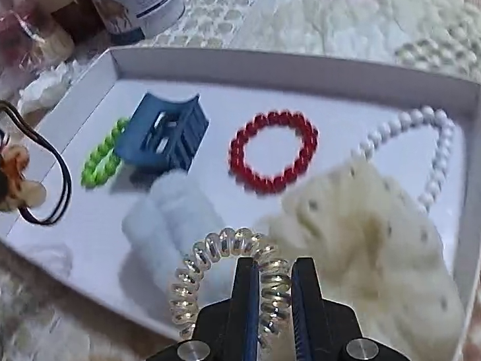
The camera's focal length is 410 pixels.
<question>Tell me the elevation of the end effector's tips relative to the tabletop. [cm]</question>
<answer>9.6</answer>
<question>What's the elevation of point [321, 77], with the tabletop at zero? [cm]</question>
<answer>1.6</answer>
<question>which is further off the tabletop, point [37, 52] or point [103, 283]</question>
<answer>point [37, 52]</answer>
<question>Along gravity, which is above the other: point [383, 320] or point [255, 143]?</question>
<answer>point [383, 320]</answer>
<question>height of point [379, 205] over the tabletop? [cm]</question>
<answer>3.7</answer>
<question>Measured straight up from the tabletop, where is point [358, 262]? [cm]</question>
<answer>3.4</answer>
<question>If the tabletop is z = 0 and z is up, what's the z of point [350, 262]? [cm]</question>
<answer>3.4</answer>
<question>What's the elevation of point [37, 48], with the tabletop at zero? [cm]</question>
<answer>4.8</answer>
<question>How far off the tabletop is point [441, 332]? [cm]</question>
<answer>4.4</answer>
